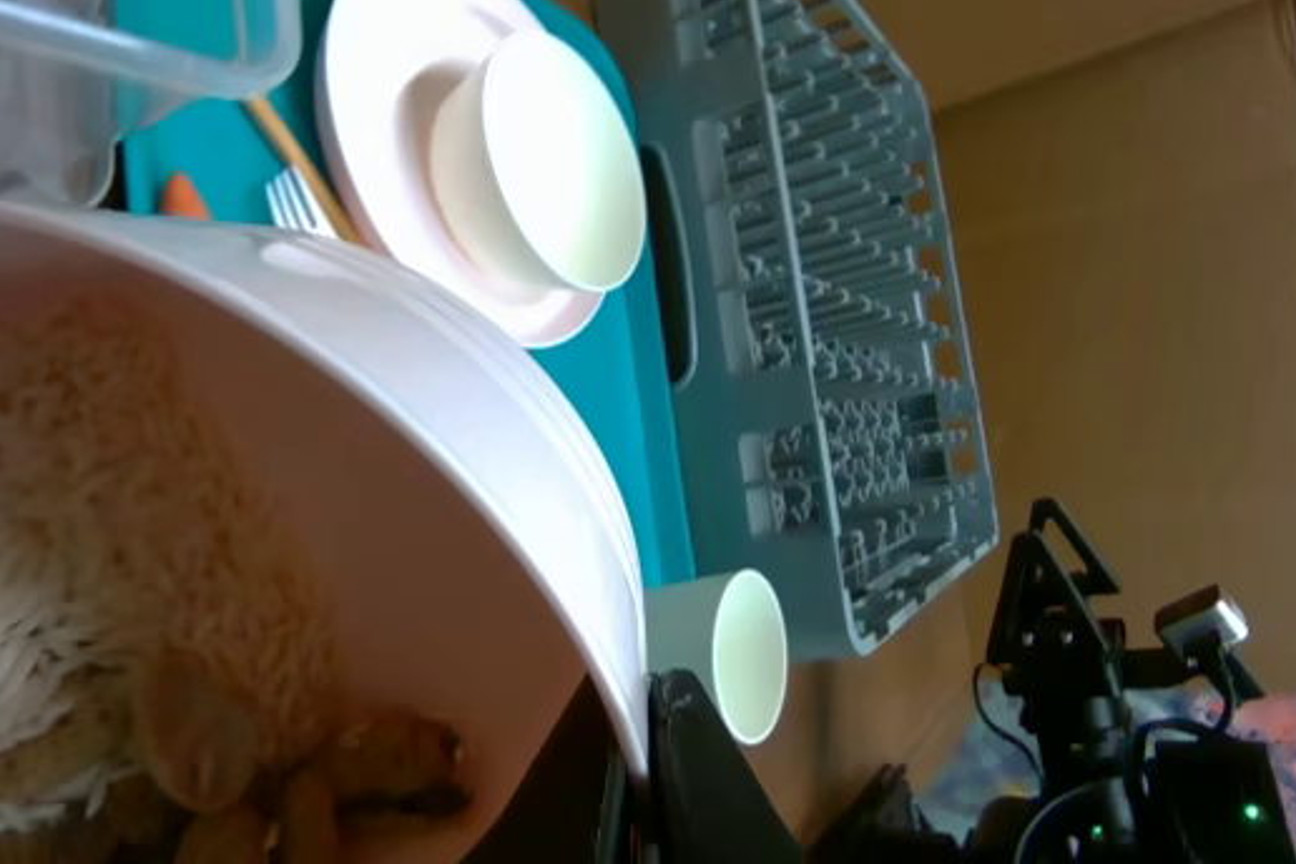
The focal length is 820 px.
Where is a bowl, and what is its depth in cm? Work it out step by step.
Position in the image: (531, 146)
Edges: (537, 31), (537, 285)
Apparent size = 285 − 31 = 254 px
True size ≈ 11.4 cm
Distance = focal length × true size ÷ apparent size = 820 × 11.4 ÷ 254 = 36.8 cm
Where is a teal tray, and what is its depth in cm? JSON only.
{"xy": [604, 365], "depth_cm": 45.7}
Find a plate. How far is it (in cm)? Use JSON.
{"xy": [425, 13], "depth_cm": 36.7}
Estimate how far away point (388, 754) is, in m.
0.127
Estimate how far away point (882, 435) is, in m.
0.813
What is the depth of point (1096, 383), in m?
1.023
